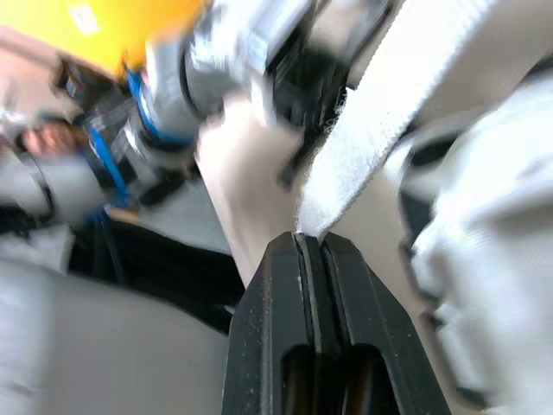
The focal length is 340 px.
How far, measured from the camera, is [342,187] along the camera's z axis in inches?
2.95

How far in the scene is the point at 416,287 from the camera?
7.25 inches

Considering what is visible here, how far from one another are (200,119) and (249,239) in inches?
4.75

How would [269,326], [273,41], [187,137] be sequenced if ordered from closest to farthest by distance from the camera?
[269,326]
[273,41]
[187,137]

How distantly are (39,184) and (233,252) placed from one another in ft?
0.577

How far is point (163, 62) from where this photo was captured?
239 millimetres

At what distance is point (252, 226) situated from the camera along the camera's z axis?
0.329 metres

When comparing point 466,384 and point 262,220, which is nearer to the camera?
point 466,384

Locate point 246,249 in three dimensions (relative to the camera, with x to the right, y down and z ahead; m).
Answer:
(-0.029, 0.039, 0.326)

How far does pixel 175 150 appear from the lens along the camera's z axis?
0.306 metres

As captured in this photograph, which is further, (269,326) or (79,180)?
(79,180)

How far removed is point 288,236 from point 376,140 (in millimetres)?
29

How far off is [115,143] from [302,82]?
0.217 metres

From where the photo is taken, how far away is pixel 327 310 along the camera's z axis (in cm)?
6.3

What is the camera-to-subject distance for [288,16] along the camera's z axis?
13.6 cm

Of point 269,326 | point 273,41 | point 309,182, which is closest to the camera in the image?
point 269,326

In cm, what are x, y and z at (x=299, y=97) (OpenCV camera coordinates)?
(1.1, -5.7, 17.2)

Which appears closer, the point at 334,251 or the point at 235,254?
the point at 334,251

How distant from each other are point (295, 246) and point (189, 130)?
0.231 m

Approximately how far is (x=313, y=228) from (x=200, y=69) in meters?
0.186

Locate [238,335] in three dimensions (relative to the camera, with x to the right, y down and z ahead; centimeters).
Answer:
(-0.7, 2.3, 6.1)

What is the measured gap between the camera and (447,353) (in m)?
0.162

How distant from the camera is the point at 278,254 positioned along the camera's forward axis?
7.3 centimetres
